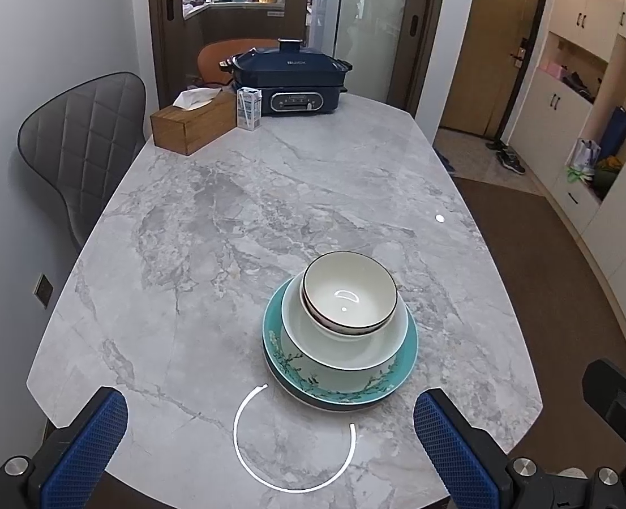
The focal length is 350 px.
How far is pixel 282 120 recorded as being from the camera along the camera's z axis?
96.0cm

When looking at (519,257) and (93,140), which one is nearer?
(93,140)

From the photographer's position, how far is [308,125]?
958 millimetres

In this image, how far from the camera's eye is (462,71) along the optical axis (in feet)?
8.961

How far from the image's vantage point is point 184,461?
0.335 meters

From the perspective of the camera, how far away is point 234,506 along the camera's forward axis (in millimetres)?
308

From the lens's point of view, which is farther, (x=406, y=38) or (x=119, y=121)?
(x=406, y=38)

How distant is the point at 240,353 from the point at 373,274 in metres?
0.204

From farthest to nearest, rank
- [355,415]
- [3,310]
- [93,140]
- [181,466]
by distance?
[93,140] > [3,310] > [355,415] > [181,466]

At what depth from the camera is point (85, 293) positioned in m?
0.476

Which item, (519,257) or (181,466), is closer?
(181,466)

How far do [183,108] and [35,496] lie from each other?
0.869 metres

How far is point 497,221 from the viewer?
6.988ft

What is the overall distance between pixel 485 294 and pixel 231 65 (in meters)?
0.873

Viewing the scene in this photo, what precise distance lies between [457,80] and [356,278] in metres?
3.194

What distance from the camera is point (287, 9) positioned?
1608mm

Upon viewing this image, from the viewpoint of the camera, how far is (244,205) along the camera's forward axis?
0.666 metres

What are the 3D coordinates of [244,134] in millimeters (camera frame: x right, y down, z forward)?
(-174, -322, 879)

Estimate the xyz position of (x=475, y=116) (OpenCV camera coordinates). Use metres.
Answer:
(1.670, -1.413, 3.086)

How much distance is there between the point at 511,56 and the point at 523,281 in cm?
231.7

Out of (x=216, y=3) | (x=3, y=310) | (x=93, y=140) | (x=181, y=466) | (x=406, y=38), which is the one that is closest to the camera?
(x=181, y=466)

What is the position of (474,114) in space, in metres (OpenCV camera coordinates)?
(1.641, -1.430, 3.060)

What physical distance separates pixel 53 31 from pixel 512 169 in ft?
11.118
